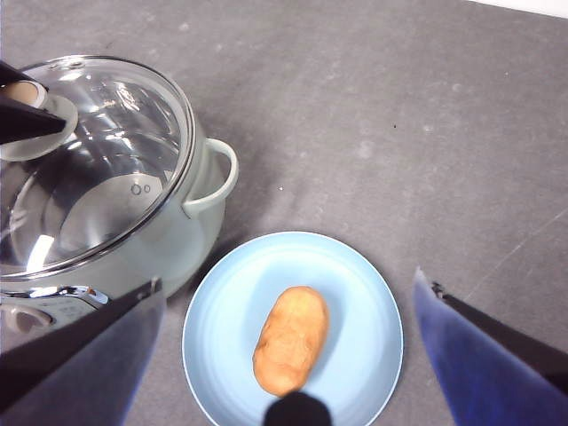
The direct distance between pixel (400, 40) and the plate at (356, 284) works out to 388 mm.
The direct distance between pixel (29, 272) and pixel (135, 282) works out to 76 mm.
The direct distance between pixel (353, 44) and pixel (6, 68) works out to 445 mm.
The direct distance between pixel (390, 193) and pixel (138, 107) works out to 288 mm.
Looking at pixel (6, 68) and pixel (138, 107), the camera sits closer to pixel (6, 68).
The camera is separated from pixel (353, 44) by 592 mm.
The camera is separated from the plate at (356, 284) by 398 mm.
